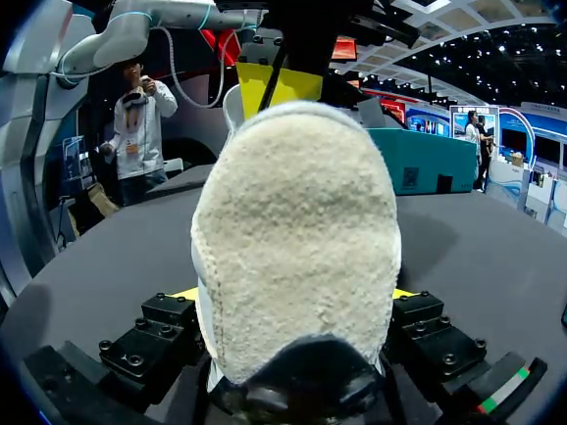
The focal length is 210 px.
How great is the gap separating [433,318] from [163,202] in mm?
479

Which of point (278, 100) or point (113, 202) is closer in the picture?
point (278, 100)

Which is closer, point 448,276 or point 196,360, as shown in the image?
point 196,360

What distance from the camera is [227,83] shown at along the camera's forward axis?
222.2 centimetres

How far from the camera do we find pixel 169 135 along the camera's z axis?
2.312 metres

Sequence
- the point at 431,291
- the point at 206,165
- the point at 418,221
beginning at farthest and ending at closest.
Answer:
the point at 206,165 → the point at 418,221 → the point at 431,291

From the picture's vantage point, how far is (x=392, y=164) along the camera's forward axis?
15.25 inches

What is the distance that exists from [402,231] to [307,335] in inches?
9.79

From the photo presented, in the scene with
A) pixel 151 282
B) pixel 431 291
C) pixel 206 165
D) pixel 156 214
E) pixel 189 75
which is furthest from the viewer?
pixel 189 75

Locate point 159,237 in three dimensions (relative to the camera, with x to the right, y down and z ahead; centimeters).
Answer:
(-17.4, 3.5, 25.3)

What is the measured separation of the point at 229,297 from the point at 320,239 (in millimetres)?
28

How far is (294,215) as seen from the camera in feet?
0.164

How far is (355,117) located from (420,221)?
259.9 centimetres

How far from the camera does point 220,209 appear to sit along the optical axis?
0.051 m

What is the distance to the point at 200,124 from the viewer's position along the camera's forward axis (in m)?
2.325

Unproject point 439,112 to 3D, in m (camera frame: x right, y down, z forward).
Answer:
(5.223, -3.381, 4.895)

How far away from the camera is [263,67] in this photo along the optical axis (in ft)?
0.267

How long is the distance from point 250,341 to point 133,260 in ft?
0.739

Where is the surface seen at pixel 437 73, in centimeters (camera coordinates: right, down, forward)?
(485.3, -443.8, 412.0)

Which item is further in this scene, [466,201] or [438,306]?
[466,201]

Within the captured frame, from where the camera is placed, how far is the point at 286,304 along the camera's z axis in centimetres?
4.9

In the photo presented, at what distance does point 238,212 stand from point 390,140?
1.426 feet

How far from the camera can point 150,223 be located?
11.74 inches
